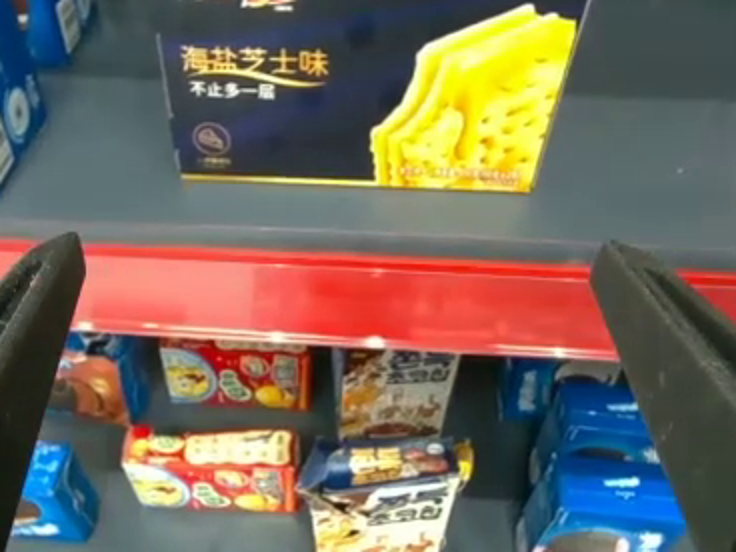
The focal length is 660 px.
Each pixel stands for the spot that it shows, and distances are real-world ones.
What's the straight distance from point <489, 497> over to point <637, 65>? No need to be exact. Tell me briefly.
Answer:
~0.40m
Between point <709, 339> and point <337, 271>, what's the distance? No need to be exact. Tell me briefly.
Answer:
0.18m or so.
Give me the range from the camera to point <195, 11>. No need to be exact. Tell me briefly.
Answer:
0.24m, roughly.
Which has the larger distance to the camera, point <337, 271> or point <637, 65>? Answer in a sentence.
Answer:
Point <637, 65> is further away.
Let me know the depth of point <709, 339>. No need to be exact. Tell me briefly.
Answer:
0.10m.
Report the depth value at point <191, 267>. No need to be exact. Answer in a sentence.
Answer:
That's 0.27m.
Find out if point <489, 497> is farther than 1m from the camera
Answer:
No.
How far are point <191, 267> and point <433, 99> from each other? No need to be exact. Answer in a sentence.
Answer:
My estimate is 0.12m.
